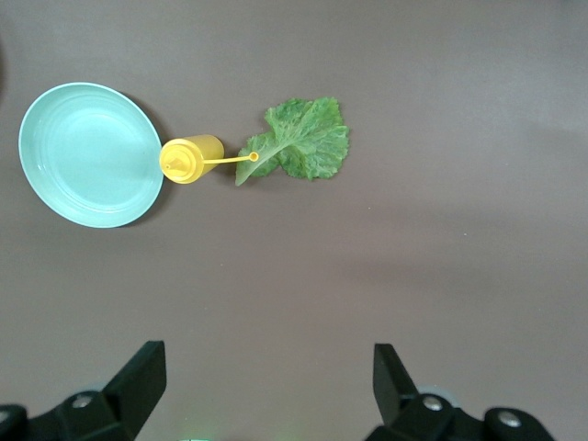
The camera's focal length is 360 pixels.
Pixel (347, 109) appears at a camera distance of 493 millimetres.
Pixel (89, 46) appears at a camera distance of 472 millimetres.
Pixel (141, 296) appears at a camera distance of 574 millimetres.
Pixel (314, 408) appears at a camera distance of 634 millimetres.
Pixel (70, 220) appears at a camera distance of 515 millimetres.
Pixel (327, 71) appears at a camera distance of 479 millimetres.
